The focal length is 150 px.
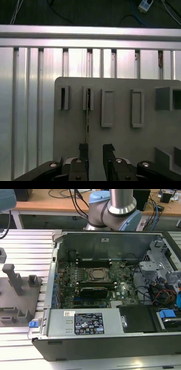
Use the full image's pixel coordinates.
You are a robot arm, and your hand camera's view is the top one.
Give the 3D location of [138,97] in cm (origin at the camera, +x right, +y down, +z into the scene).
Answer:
(7.3, 1.1, 23.0)

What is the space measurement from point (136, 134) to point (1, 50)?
0.255 metres

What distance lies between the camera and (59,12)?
3.559 ft

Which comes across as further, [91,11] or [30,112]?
[91,11]

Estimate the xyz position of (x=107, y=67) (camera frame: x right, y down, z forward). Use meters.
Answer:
(0.028, -0.037, 0.247)

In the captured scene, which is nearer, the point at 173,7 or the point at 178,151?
the point at 178,151

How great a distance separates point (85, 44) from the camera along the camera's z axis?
0.246 meters

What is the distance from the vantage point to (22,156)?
0.757ft

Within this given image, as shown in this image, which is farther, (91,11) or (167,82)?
(91,11)

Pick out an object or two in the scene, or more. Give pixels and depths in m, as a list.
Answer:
- grey holder plate (124, 143): 0.234 m

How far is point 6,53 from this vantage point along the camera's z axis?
0.237 meters

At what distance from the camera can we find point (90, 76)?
0.246 metres

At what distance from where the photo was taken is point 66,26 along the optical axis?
245mm

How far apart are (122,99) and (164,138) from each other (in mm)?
93

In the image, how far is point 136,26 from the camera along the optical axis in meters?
1.115

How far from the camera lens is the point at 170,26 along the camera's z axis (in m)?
1.135

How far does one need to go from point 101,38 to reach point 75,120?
0.145 meters

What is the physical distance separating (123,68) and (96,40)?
2.55 inches
